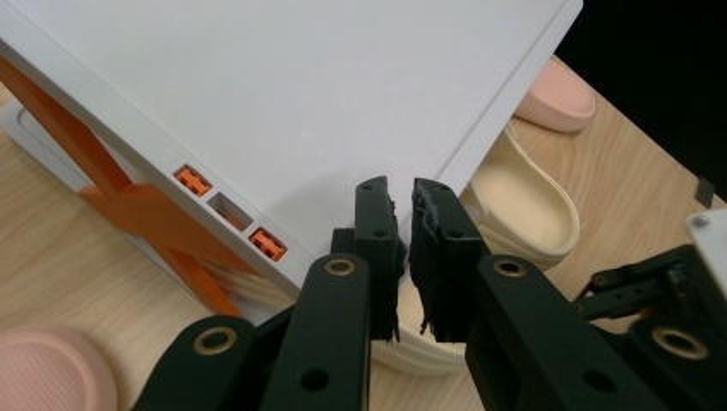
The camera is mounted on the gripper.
Is the pink slipper at pixel column 558, row 100 less than 620 millimeters away from where the picture was taken? If it isn't there, say "not visible".
Yep

How far from pixel column 681, row 238 is pixel column 232, row 117 (millimetres)? Number only.
507

For this image, determine the depth of pixel column 199, row 302. Use millimetres. Number only.
241

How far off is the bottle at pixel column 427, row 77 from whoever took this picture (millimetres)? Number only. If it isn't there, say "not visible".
not visible

